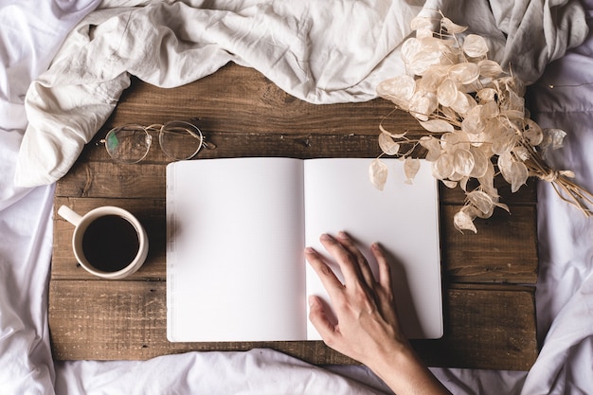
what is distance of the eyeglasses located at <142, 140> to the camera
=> 926 millimetres
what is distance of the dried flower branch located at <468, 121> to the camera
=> 785 millimetres
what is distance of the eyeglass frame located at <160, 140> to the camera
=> 920 millimetres
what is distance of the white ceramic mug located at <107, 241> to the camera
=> 882 millimetres
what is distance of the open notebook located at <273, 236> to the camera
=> 901 millimetres
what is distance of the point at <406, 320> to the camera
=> 910 millimetres
